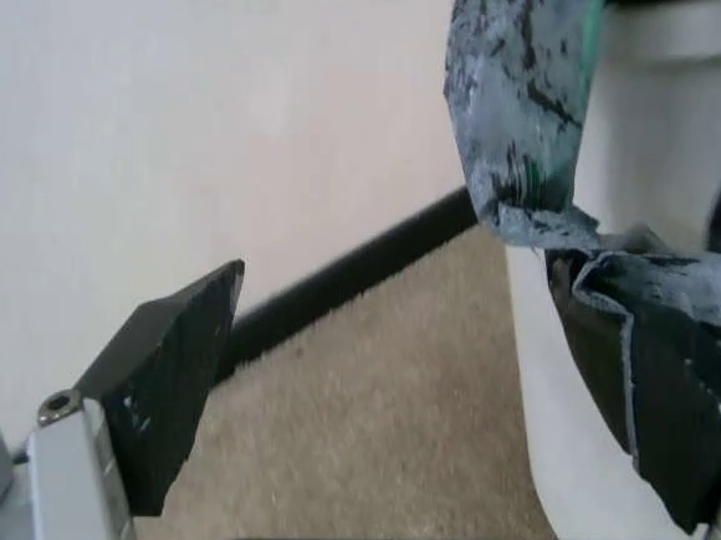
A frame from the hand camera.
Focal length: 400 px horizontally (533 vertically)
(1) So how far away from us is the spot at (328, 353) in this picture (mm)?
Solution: 494 mm.
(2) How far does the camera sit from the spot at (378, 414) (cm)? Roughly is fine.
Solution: About 41 cm.
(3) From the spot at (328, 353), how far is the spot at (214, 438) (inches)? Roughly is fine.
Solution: Around 6 in, point to point.
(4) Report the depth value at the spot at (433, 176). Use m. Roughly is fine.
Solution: 0.56 m.
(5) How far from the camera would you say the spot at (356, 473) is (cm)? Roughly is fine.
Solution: It's about 37 cm away.
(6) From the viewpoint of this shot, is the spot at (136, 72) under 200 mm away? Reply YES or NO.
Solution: NO
